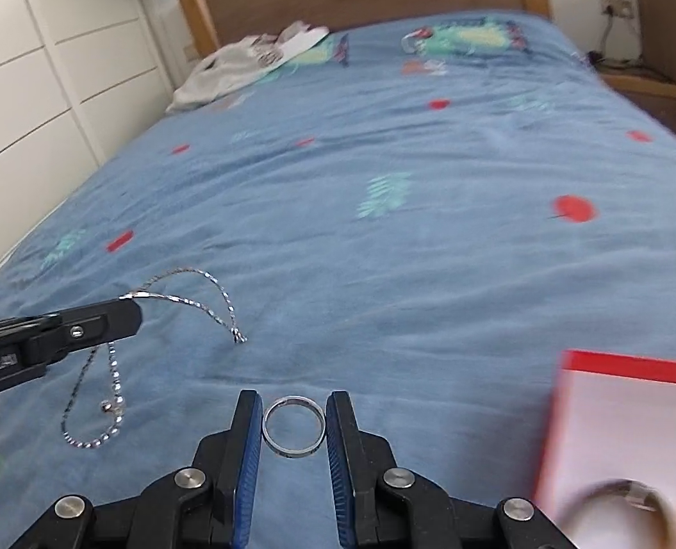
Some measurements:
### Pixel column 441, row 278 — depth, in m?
roughly 0.295 m

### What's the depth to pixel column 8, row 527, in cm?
roughly 18.0 cm

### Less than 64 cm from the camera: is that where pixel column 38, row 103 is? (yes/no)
no

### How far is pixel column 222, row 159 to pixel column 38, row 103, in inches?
roughly 41.5 in

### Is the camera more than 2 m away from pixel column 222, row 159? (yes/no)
no

